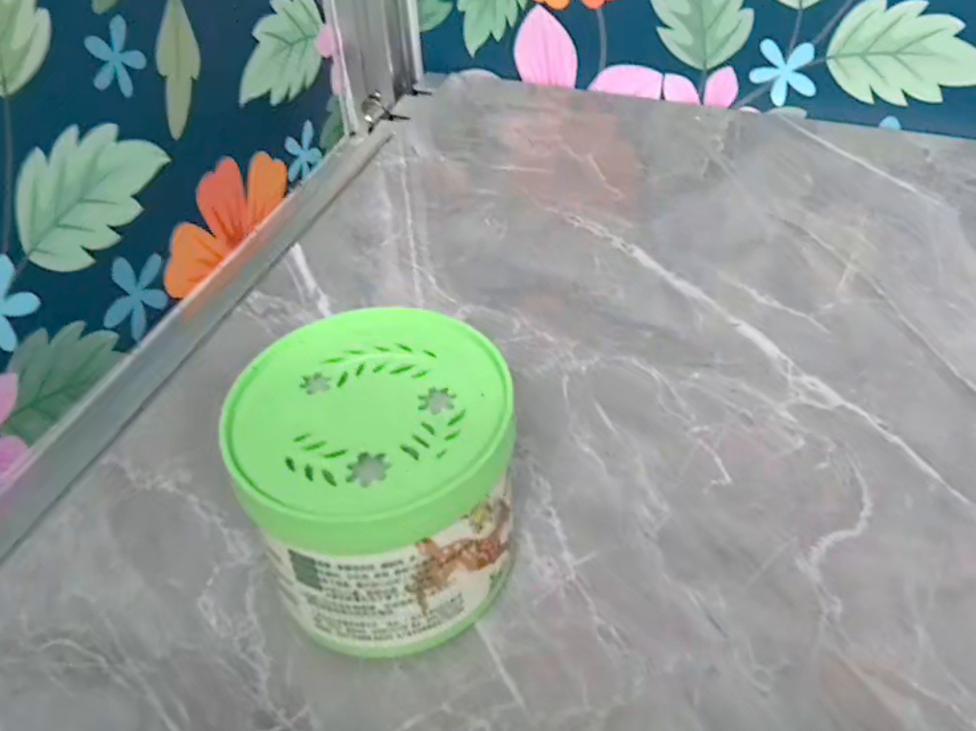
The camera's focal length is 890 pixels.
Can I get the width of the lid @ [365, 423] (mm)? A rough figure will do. 67
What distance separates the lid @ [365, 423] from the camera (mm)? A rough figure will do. 214
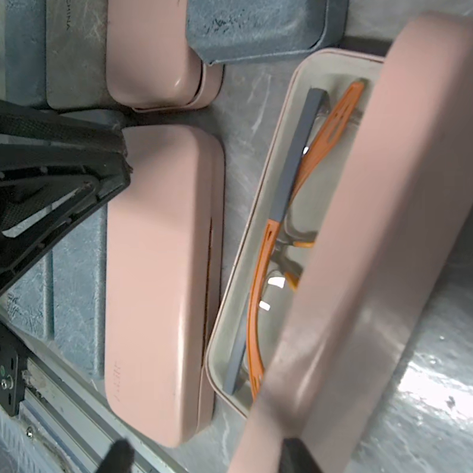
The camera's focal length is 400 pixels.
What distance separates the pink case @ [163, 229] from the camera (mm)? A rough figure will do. 210
